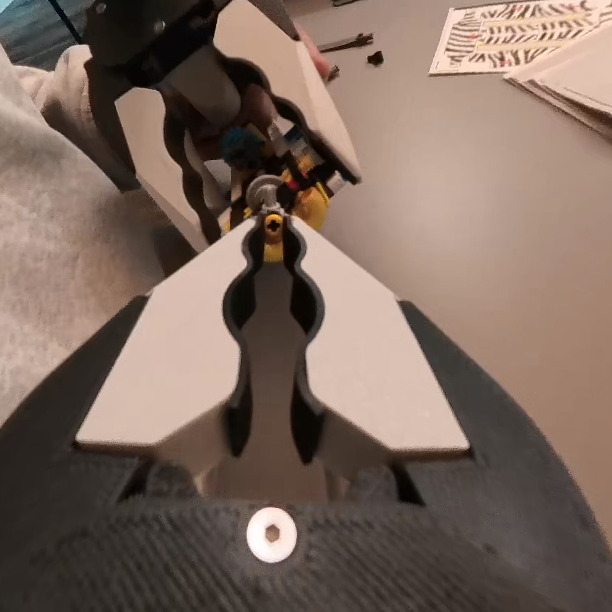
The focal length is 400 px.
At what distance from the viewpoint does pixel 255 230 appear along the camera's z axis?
120 mm

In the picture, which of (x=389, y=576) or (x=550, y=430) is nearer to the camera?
(x=389, y=576)

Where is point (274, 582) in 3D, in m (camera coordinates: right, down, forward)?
(-0.004, 0.031, 0.050)

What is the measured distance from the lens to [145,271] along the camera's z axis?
256 millimetres

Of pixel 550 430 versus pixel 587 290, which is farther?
pixel 587 290

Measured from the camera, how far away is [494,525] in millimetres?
61

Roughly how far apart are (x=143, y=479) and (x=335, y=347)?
0.135 ft

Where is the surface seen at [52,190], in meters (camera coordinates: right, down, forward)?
(-0.142, -0.065, 0.207)

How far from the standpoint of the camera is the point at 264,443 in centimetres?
22.5

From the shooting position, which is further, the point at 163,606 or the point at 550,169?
the point at 550,169

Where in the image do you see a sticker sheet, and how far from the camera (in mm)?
(532, 30), 325 mm

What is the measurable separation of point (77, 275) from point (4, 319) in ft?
0.160

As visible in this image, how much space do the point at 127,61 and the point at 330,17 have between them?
0.340m

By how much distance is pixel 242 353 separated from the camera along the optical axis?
3.20 inches

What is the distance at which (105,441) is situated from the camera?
0.065 m

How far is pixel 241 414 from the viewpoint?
0.076 metres

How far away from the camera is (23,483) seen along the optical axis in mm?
59

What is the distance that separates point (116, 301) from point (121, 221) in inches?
2.48

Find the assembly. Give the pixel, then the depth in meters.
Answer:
(306, 191), 0.161 meters
